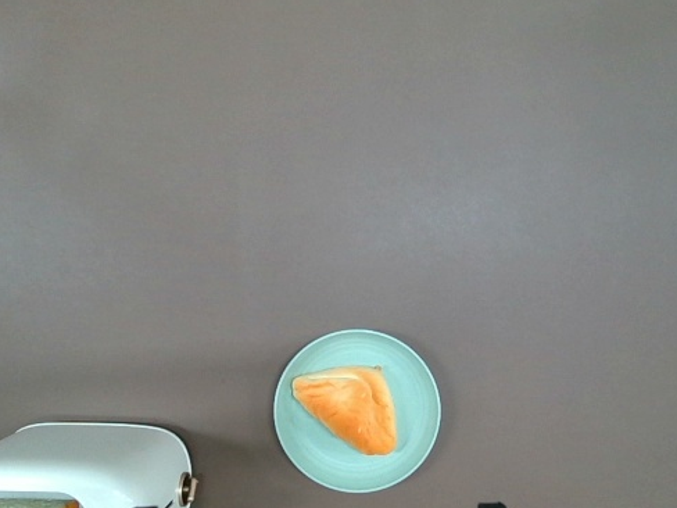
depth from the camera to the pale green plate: 26.1 inches
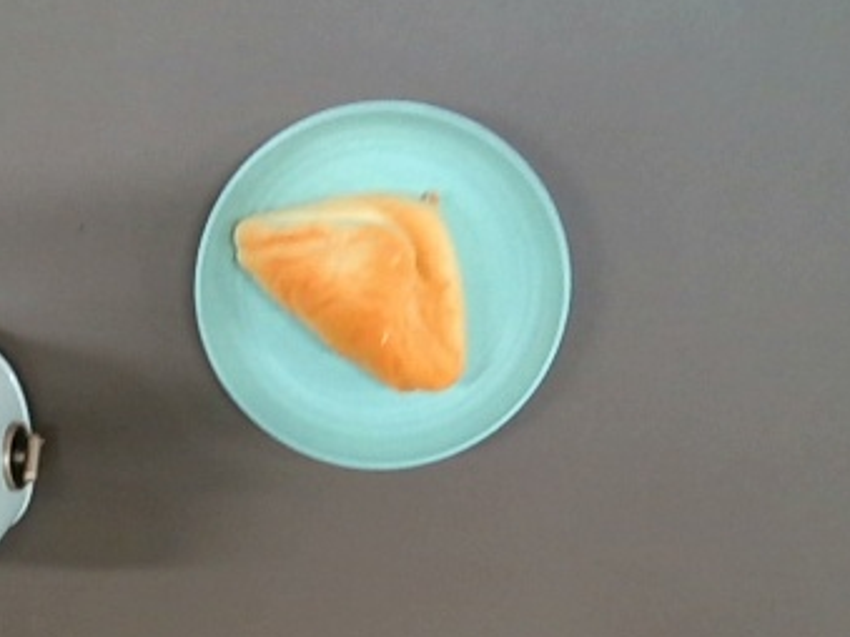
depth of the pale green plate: 22.1 inches
